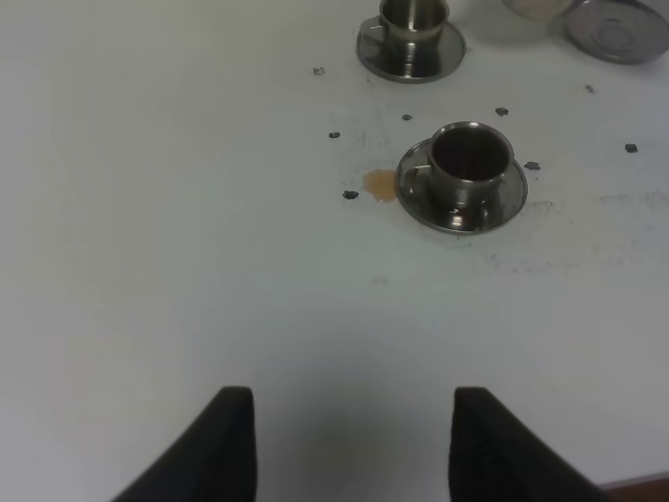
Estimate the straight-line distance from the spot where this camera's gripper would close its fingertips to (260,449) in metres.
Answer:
0.240

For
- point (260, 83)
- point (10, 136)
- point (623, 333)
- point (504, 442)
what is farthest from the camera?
point (260, 83)

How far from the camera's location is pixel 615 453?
35.1 centimetres

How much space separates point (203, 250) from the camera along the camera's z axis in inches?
16.62

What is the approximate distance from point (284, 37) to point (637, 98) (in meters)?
0.299

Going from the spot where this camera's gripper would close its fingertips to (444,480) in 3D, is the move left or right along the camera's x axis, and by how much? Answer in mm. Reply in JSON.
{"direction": "right", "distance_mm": 52}

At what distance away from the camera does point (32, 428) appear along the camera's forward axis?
1.148 ft

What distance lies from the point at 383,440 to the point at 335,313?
0.085 m

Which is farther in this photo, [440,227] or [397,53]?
[397,53]

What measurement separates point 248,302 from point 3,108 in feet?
0.870

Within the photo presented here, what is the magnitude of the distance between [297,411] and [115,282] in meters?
0.145

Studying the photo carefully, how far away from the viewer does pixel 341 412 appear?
36.0 centimetres

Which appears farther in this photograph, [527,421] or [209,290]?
[209,290]

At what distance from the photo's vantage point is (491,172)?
41.8 centimetres

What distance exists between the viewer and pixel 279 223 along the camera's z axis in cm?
43.8

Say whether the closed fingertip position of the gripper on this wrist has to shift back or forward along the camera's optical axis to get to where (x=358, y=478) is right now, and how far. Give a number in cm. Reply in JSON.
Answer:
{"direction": "forward", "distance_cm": 21.6}

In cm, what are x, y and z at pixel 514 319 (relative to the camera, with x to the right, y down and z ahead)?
(10.9, 4.0, 39.8)

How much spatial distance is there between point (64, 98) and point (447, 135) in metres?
0.301

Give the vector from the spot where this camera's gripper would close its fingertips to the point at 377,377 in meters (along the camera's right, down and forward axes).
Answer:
(0.019, 0.042, 0.250)

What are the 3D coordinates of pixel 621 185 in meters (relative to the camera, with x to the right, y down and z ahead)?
(0.205, -0.051, 0.467)

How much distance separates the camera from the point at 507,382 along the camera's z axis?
14.71 inches

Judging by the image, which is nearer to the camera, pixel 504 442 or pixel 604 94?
pixel 504 442

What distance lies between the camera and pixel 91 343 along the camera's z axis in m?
0.380

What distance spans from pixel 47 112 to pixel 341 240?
25.5 centimetres

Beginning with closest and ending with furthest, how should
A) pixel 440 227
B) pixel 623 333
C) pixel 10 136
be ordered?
1. pixel 623 333
2. pixel 440 227
3. pixel 10 136

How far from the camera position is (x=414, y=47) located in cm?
52.6

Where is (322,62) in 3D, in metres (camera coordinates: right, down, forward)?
(-0.015, -0.163, 0.538)
